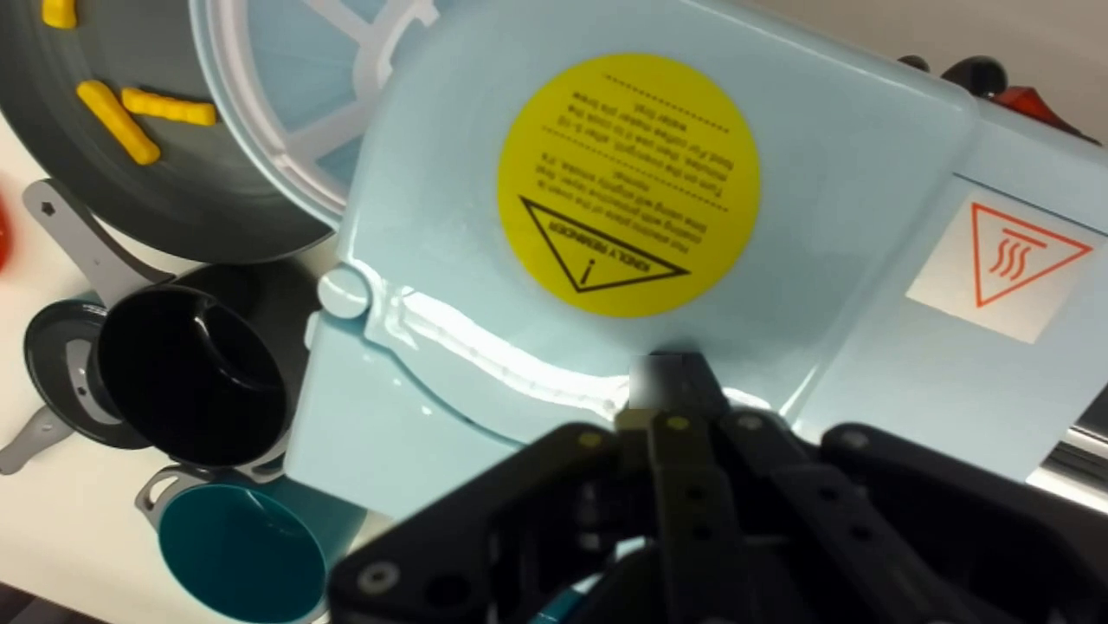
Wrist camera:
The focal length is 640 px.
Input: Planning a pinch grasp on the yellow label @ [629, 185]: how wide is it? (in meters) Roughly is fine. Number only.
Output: 0.06
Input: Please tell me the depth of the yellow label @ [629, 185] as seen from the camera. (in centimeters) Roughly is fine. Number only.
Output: 16
